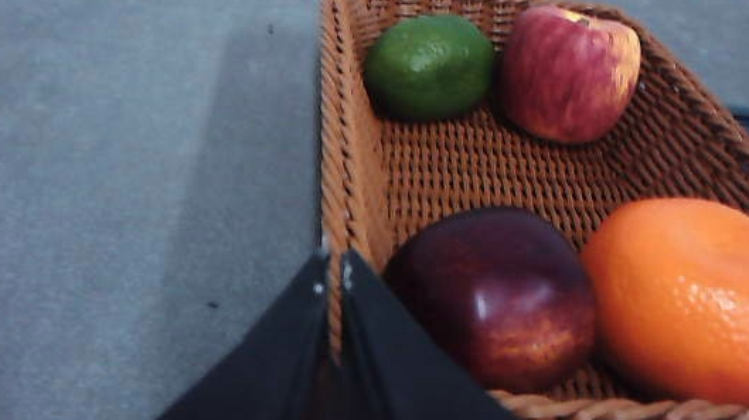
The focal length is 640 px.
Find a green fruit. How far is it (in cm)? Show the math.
Location: (428, 67)
Opposite edges: (429, 16), (429, 119)
Size in the image = 119 − 16 = 103 px
Physical size ≈ 5.7 cm
Depth = focal length × physical size / size in the image = 640 × 5.7 / 103 = 35.4 cm
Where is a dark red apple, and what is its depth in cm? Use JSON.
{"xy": [490, 280], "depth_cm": 19.4}
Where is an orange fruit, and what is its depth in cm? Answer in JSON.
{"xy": [680, 266], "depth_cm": 21.0}
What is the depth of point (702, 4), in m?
0.64
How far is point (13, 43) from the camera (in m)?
0.41
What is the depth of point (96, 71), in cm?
39.3
